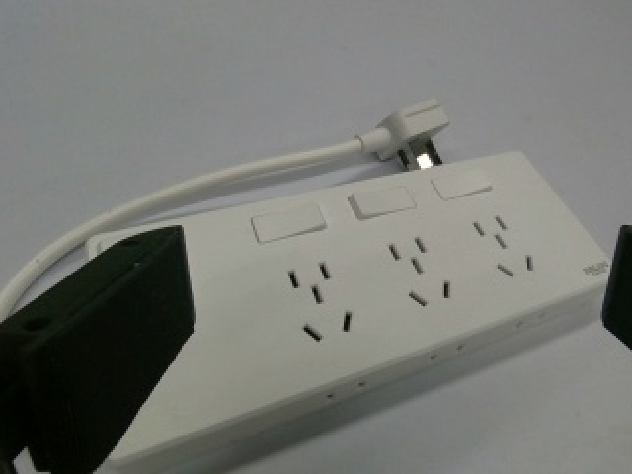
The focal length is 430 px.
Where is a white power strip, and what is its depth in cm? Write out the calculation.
Position in the image: (364, 277)
Opposite edges: (322, 189), (365, 390)
Apparent size = √((365 − 322)² + (390 − 189)²) = 206 px
Real size ≈ 8.8 cm
Distance from the camera = focal length × real size / apparent size = 430 × 8.8 / 206 = 18.4 cm
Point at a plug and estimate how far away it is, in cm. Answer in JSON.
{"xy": [417, 121], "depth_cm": 22.2}
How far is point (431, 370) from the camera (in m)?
0.177
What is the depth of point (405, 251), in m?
0.183
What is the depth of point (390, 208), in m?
0.194
